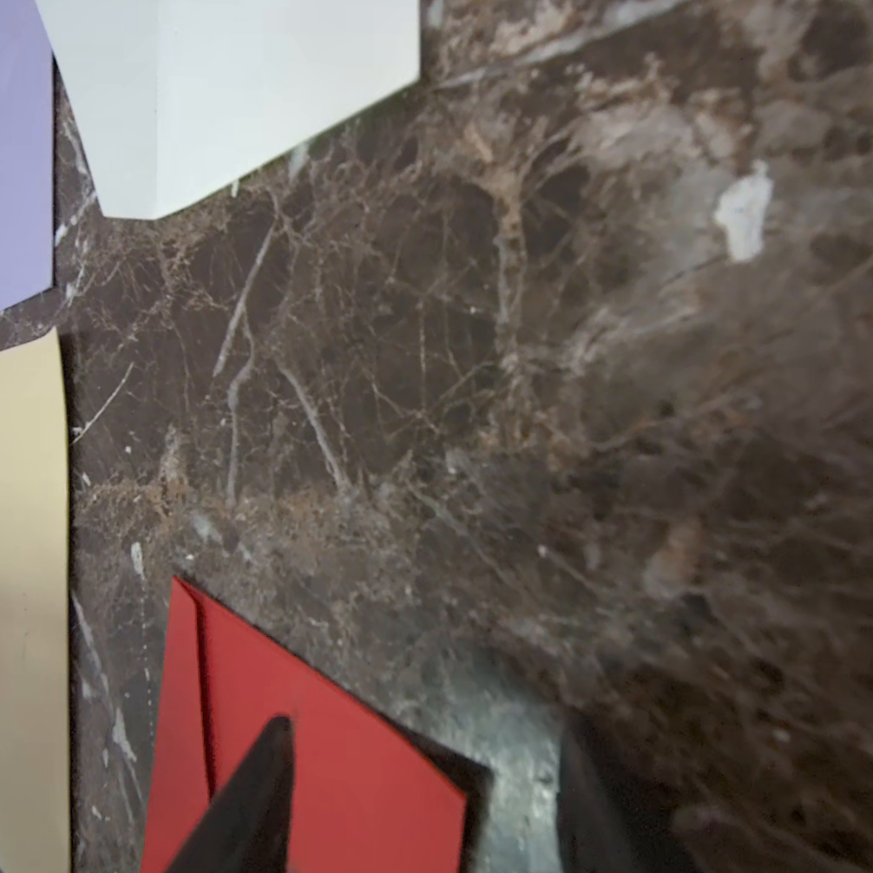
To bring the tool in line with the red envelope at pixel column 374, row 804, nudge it left.
